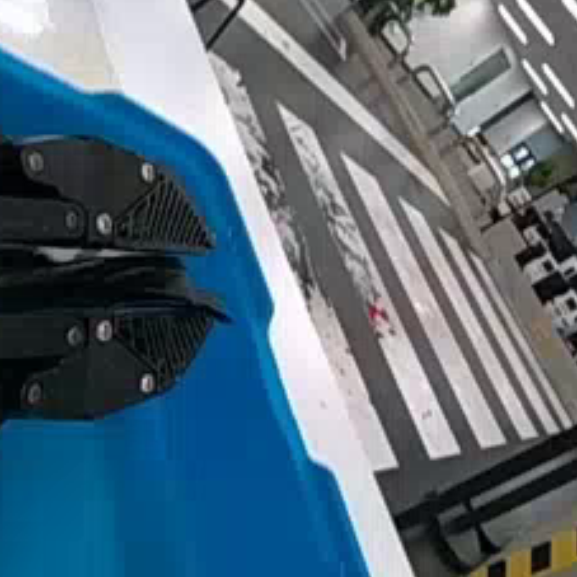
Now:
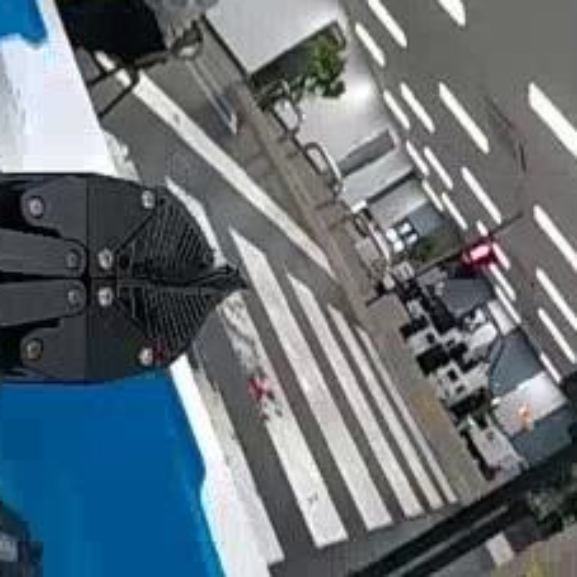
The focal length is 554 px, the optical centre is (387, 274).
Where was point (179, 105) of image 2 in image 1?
[286, 30]
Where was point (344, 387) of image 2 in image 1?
[457, 310]
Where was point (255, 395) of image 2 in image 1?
[369, 313]
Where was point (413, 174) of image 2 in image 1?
[530, 94]
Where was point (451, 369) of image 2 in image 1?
[569, 298]
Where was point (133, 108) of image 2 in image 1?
[241, 33]
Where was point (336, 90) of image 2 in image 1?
[447, 5]
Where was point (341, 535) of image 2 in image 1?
[455, 450]
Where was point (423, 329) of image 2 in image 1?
[540, 256]
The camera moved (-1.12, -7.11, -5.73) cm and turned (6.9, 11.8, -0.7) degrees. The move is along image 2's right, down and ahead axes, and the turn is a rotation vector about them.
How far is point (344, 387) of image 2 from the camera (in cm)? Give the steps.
Match in image 1: (457, 310)
Lens distortion: small
With the camera's turn undone = (457, 310) rotated by (-6.9, -11.8, 0.7) degrees = (342, 378)
Shift in y = 378 − 387 = -9 px, too small to triangulate
Depth by eye ≈ 433.0 cm
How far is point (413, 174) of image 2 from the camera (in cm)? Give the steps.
Match in image 1: (530, 94)
Lens distortion: small
With the camera's turn undone = (530, 94) rotated by (-6.9, -11.8, 0.7) degrees = (412, 171)
Shift in y = 171 − 174 = -3 px, too small to triangulate
Depth by eye ≈ 773.3 cm
